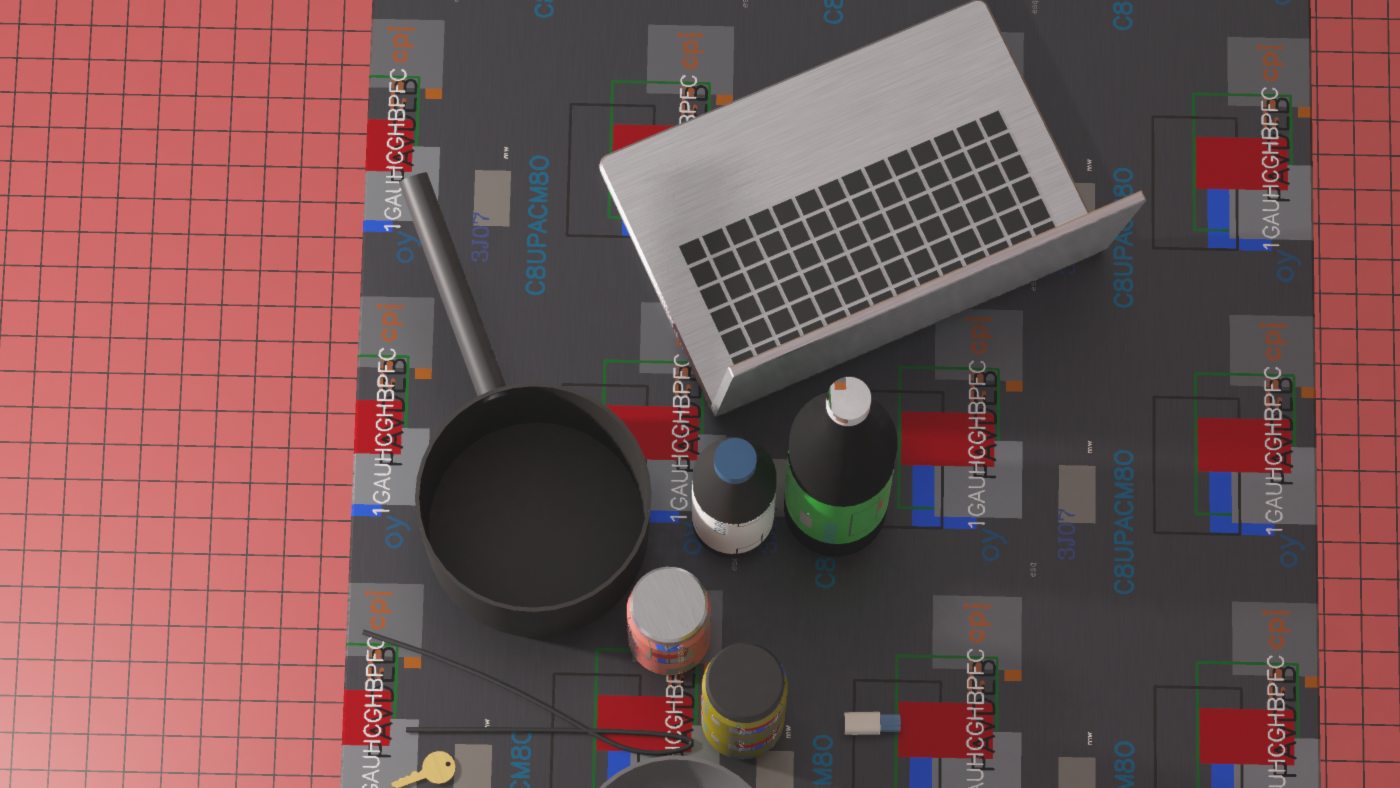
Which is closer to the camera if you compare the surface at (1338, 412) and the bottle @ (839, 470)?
the bottle @ (839, 470)
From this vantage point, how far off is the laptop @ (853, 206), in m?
3.66 m
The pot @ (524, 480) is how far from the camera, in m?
3.62 m
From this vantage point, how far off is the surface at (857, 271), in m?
3.65 m
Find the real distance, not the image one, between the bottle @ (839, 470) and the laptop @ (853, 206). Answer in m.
0.32 m
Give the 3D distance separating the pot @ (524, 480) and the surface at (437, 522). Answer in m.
0.07 m
